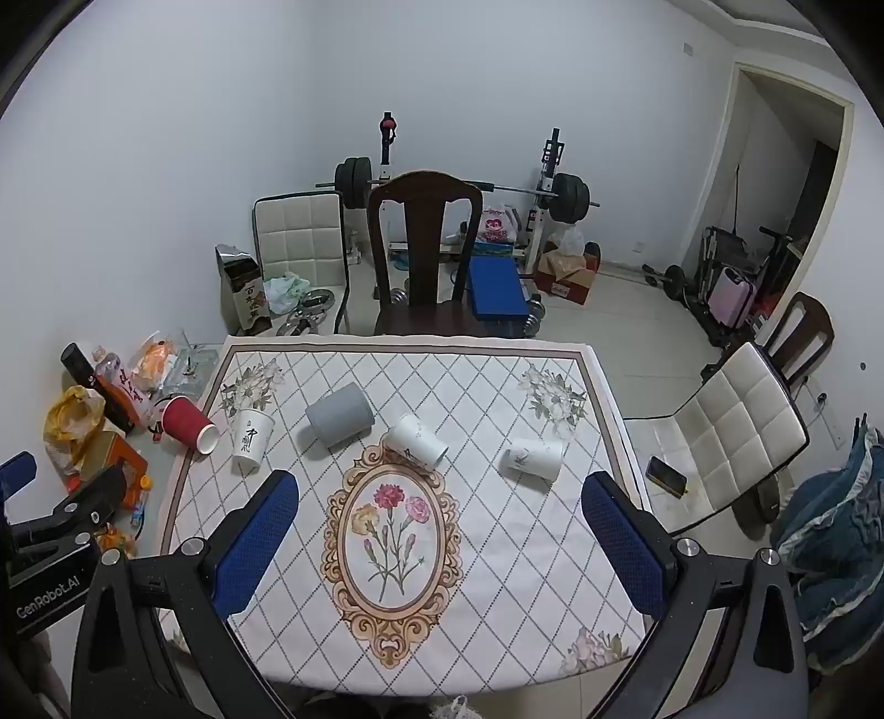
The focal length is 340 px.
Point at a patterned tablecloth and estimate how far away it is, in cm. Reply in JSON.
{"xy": [498, 553], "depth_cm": 47.2}
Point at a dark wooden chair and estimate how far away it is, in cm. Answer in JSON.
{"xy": [423, 249], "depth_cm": 123.5}
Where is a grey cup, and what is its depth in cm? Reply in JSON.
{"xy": [338, 415], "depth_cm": 54.2}
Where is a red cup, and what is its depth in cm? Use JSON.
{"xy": [188, 423], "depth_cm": 50.4}
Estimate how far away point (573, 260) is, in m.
2.001
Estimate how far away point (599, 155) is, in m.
1.826
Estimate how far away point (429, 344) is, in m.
0.763
